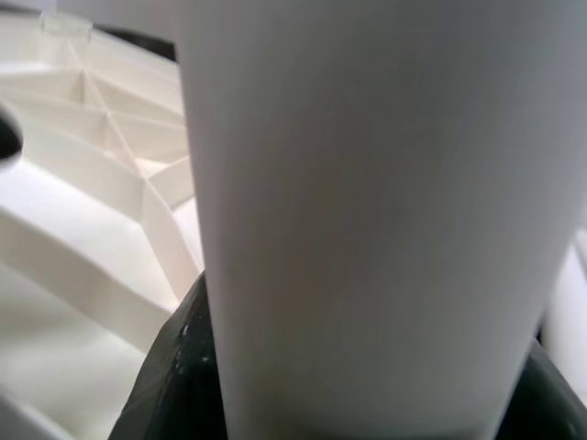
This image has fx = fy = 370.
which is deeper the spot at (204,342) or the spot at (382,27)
The spot at (204,342)
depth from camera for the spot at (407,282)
49 millimeters
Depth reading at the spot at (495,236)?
47 millimeters
